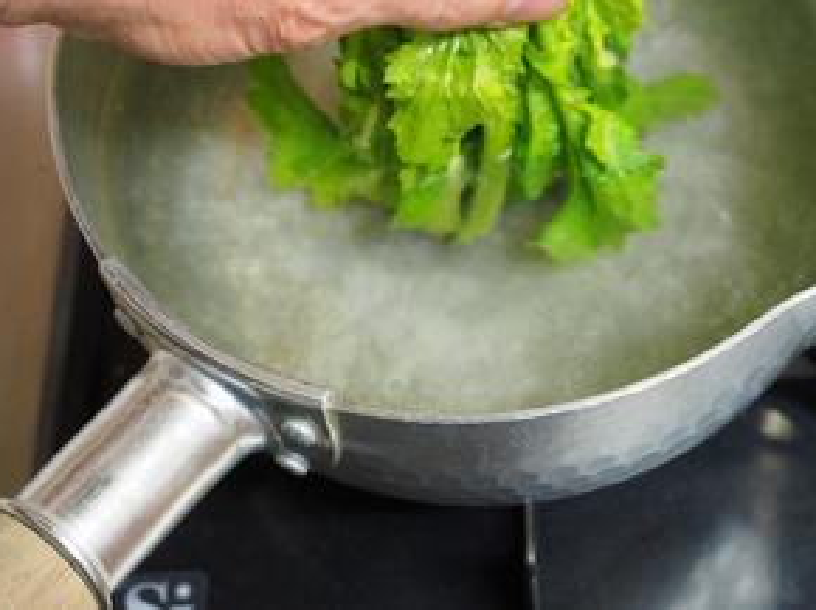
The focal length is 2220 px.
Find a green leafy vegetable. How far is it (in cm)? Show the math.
Position in the image: (491, 88)
Endpoints: (277, 184), (637, 26)
Span in the image = sqrt((637 - 277)^2 + (184 - 26)^2) = 393 px
Actual span: about 10.6 cm
Distance = focal length * actual span / span in the image = 2220 * 10.6 / 393 = 59.9 cm
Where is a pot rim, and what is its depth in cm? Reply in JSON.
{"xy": [327, 397], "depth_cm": 49.9}
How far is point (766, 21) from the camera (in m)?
0.658
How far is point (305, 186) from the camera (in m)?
0.634
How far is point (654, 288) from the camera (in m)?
0.613
